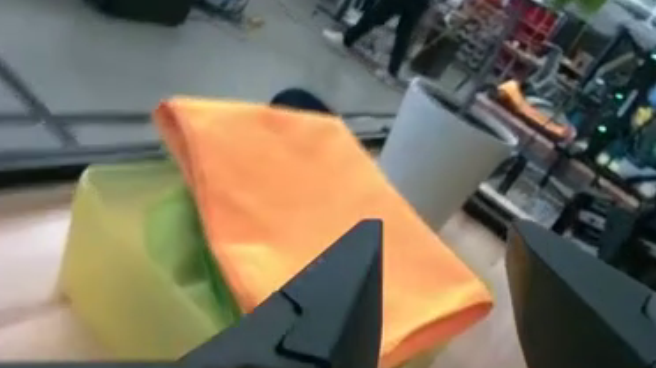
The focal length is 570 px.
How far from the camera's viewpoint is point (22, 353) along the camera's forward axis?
0.293 metres

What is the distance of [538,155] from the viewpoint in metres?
1.790

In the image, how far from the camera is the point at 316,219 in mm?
356

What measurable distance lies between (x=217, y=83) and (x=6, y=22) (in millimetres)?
1044

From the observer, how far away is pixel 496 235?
75.2cm

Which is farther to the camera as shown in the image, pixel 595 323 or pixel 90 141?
pixel 90 141

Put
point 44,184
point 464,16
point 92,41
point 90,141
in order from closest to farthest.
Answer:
point 44,184
point 90,141
point 92,41
point 464,16

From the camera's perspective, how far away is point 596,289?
0.239 feet

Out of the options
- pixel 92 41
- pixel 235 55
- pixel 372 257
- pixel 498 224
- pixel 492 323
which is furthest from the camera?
pixel 235 55

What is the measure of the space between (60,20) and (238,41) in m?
1.450

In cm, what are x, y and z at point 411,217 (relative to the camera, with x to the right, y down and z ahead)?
(5.7, 2.2, 38.2)

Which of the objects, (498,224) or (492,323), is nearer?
(492,323)

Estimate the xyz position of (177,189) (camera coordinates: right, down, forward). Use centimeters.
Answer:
(-8.8, 0.3, 35.4)

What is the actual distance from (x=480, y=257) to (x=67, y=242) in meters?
0.463

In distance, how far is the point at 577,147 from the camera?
1.837 metres

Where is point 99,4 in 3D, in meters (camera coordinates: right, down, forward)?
(-1.308, -1.046, 3.434)

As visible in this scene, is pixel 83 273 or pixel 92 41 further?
pixel 92 41

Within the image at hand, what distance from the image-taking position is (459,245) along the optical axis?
660 mm

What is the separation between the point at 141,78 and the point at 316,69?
6.142ft

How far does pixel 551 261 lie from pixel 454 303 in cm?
25.4

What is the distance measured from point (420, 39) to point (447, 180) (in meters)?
4.624

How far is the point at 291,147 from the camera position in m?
0.388

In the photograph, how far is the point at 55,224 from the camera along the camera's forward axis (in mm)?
374
